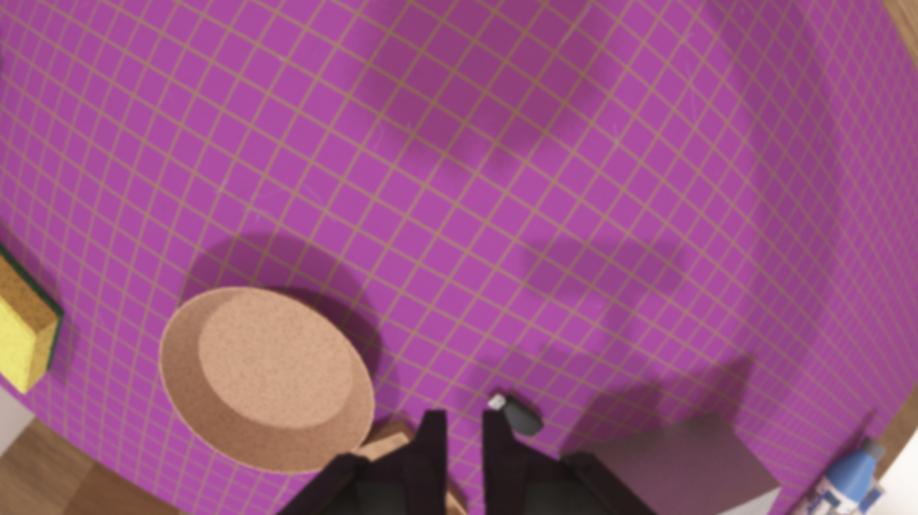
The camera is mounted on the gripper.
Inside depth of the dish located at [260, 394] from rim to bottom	2 centimeters
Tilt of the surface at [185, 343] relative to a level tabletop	64 deg
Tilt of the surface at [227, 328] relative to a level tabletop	0 deg
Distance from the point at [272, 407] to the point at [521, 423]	13 centimeters
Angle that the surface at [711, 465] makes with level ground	90 deg
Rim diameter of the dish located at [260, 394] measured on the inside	10 centimeters
